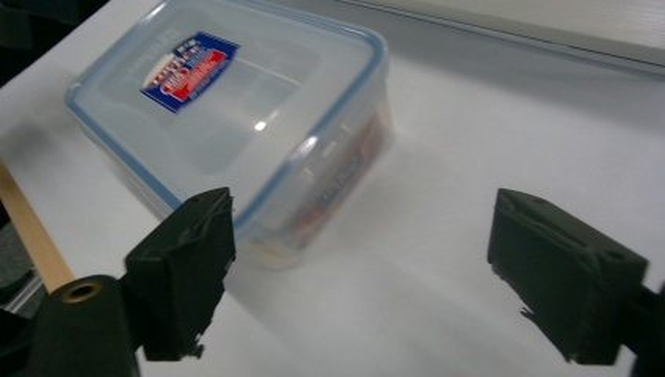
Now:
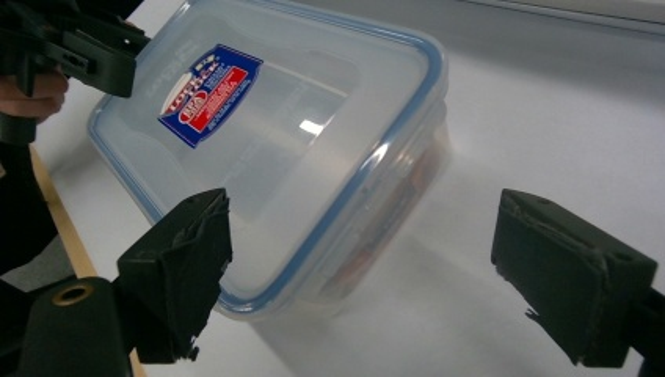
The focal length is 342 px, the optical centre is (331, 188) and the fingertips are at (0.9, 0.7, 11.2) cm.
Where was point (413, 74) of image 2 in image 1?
[360, 59]
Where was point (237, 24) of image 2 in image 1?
[216, 17]
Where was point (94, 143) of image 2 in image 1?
[73, 113]
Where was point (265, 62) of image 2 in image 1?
[241, 47]
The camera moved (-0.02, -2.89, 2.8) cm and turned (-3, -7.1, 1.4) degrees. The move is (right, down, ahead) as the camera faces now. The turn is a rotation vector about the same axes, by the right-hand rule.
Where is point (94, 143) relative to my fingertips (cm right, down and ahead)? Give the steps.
In image 1: (73, 113)
Lens distortion: small
With the camera's turn undone = (73, 113) rotated by (3, 7.1, -1.4) degrees = (130, 106)
Shift in y = 106 - 143 = -37 px
Pixels from centre = 106 - 188 = -82 px
Depth = (focal length * move down - pixels from centre * move ahead) / shift = (342 * (-2.89) - (-82) * 2.8) / (-37) = (-988.38 - (-229.6)) / (-37) = -758.78 / (-37) = 20.5 cm
Right of the camera: about -14.4 cm
Down from the camera: about -2.7 cm
From the fingertips = (right, down, depth) - fingertips = (-14.4, -2.7, 20.5) - (0.9, 0.7, 11.2) = (-15.3, -3.4, 9.3) cm
Between the fingers? no
